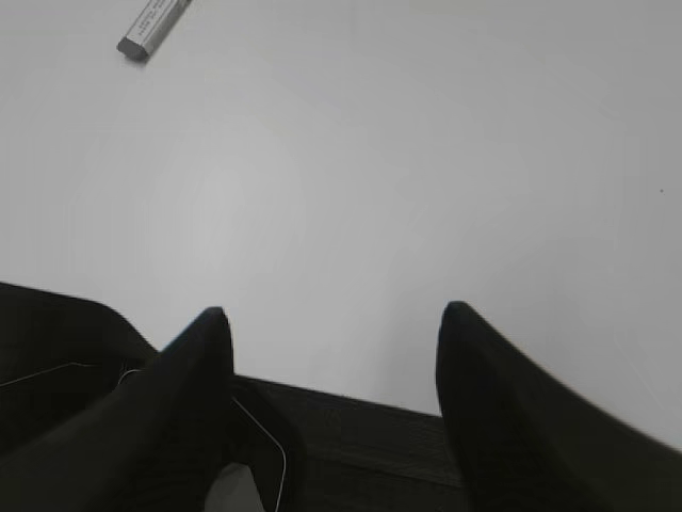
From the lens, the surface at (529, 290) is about 315 mm away.
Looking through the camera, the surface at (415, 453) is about 896 mm away.
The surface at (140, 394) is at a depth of 83 mm.
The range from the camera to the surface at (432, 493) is 890 mm.
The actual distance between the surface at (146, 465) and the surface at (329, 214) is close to 254 mm.
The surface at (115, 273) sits 311 mm from the camera.
